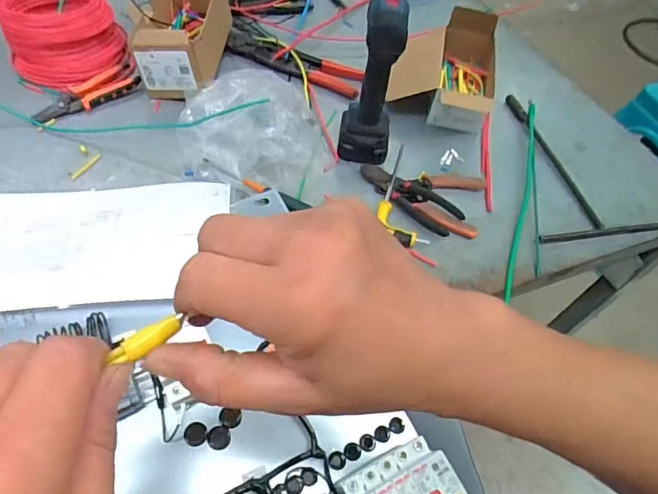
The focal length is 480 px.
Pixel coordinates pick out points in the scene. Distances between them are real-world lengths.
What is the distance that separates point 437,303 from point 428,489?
263 mm

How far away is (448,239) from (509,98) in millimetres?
339

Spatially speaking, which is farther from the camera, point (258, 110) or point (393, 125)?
point (393, 125)

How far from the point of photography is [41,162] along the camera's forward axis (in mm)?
646

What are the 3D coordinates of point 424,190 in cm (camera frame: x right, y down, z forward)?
(13.3, -7.8, 68.4)

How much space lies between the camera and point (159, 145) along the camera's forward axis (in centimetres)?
69.7

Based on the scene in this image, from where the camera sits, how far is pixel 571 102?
0.84 m

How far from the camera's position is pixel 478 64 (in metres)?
0.86

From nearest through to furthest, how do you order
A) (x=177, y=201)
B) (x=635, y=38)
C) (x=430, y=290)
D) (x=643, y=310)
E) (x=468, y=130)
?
1. (x=430, y=290)
2. (x=177, y=201)
3. (x=468, y=130)
4. (x=643, y=310)
5. (x=635, y=38)

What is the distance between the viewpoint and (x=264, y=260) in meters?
0.19

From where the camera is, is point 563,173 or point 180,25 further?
point 180,25

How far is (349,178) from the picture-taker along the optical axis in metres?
0.70

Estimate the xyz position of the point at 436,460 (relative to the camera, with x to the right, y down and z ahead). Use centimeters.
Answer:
(9.4, 18.8, 42.2)

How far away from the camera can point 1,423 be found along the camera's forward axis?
144 mm

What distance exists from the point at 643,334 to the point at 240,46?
4.066ft

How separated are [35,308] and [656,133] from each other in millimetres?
1431

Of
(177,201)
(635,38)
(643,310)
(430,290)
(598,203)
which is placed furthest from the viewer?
(635,38)

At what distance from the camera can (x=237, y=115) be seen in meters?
0.65

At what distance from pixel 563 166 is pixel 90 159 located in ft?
2.29

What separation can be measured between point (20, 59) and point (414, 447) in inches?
31.66

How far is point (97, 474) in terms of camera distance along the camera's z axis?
0.567 feet

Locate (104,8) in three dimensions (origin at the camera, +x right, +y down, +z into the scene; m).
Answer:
(-0.373, -0.395, 0.804)

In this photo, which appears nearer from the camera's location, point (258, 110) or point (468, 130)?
point (258, 110)
